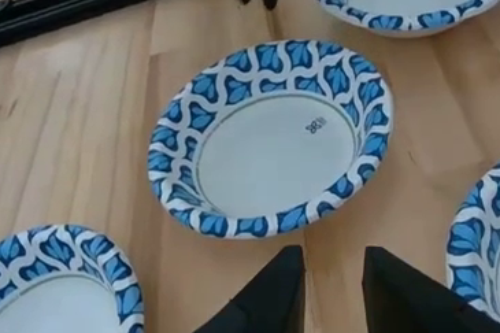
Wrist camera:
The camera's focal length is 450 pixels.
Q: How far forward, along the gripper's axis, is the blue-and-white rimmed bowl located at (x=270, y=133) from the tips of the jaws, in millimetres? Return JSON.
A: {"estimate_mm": 262}
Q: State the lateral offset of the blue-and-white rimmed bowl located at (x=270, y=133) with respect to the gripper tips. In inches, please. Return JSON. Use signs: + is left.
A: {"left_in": 1.5}
